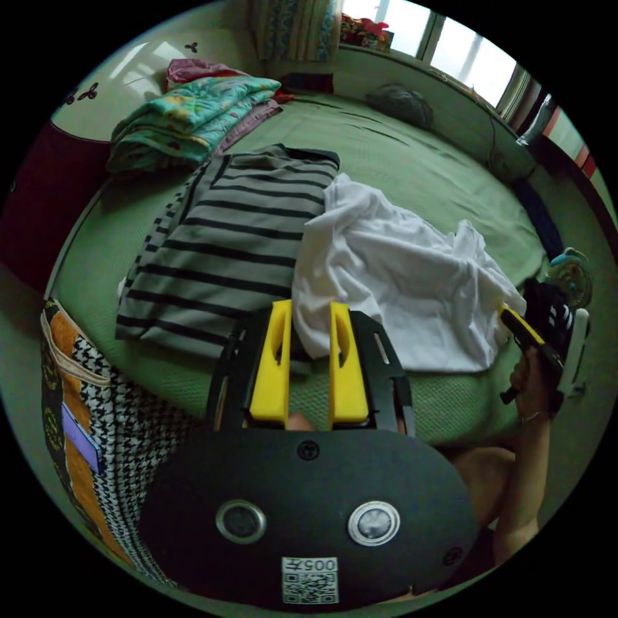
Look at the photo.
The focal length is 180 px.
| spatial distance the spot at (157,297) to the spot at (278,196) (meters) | 0.23 |
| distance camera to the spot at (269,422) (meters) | 0.06 |
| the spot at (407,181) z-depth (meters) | 0.37 |
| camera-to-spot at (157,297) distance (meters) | 0.20 |
